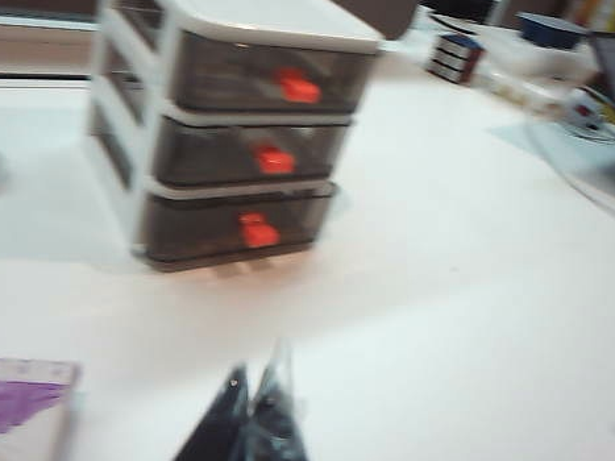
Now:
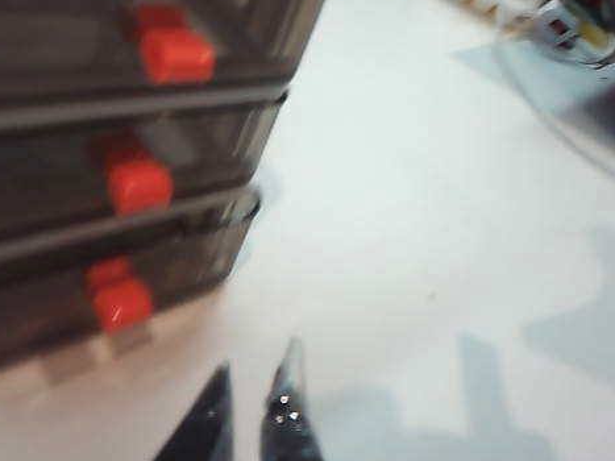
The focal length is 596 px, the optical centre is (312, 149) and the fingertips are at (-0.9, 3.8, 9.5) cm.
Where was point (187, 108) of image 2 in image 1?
[297, 126]
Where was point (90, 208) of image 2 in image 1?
[246, 177]
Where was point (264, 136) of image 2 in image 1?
[336, 148]
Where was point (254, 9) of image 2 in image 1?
[333, 78]
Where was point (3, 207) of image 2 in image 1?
[206, 168]
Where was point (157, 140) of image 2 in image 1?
[281, 146]
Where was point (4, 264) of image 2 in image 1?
[202, 201]
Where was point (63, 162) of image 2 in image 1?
[237, 147]
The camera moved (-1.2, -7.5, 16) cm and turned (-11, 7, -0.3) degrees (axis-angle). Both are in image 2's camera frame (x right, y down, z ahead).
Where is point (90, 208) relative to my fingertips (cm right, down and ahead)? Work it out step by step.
In image 1: (246, 177)
Lens distortion: small
With the camera's turn undone = (246, 177) rotated by (11, -7, 0.3) degrees = (170, 61)
Disparity in y = 61 - 208 = -147 px
Pixels from centre = 61 - 149 = -88 px
Depth = (focal length * move down - pixels from centre * move ahead) / disparity = (596 * (-7.5) - (-88) * 16) / (-147) = (-4470 - (-1408)) / (-147) = -3062 / (-147) = 20.8 cm
Right of the camera = (x - centre x) * depth / focal length = (90 - 312) * 20.8 / 596 = -7.7 cm
Down from the camera = (y - centre y) * depth / focal length = (208 - 149) * 20.8 / 596 = 2.1 cm
Offset = (right, down, depth) - fingertips = (-7.7, 2.1, 20.8) - (-0.9, 3.8, 9.5) = (-6.8, -1.7, 11.3) cm
Between the fingers? no
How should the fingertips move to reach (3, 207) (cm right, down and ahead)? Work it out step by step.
In image 1: (206, 168)
Lens distortion: small
With the camera's turn undone = (206, 168) rotated by (11, -7, 0.3) degrees = (127, 51)
Disparity in y = 51 - 207 = -156 px
Pixels from centre = 51 - 149 = -98 px
Depth = (focal length * move down - pixels from centre * move ahead) / disparity = (596 * (-7.5) - (-98) * 16) / (-156) = (-4470 - (-1568)) / (-156) = -2902 / (-156) = 18.6 cm
Right of the camera = (x - centre x) * depth / focal length = (3 - 312) * 18.6 / 596 = -9.6 cm
Down from the camera = (y - centre y) * depth / focal length = (207 - 149) * 18.6 / 596 = 1.8 cm
Offset = (right, down, depth) - fingertips = (-9.6, 1.8, 18.6) - (-0.9, 3.8, 9.5) = (-8.7, -2.0, 9.1) cm
Between the fingers? no
